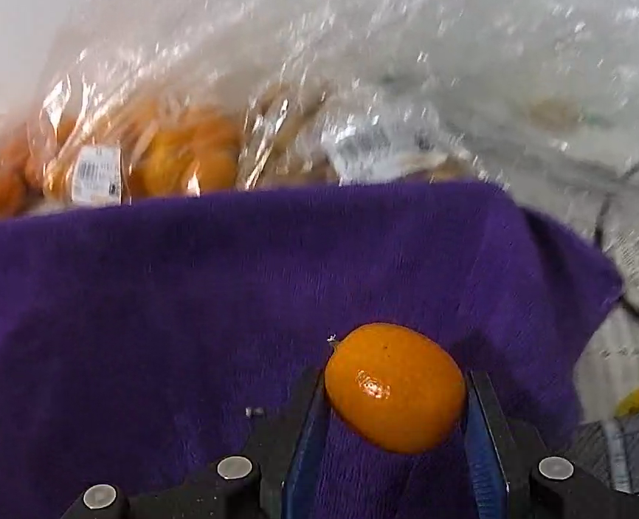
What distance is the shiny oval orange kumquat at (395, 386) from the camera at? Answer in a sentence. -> From the lens, the shiny oval orange kumquat at (395, 386) is about 9.9 centimetres away.
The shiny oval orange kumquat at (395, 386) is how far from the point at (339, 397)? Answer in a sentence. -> The point at (339, 397) and the shiny oval orange kumquat at (395, 386) are 1.5 centimetres apart.
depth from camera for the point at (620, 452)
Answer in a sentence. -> The distance between the lens and the point at (620, 452) is 11.8 centimetres.
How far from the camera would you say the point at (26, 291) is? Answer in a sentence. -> The point at (26, 291) has a depth from the camera of 22.6 centimetres.
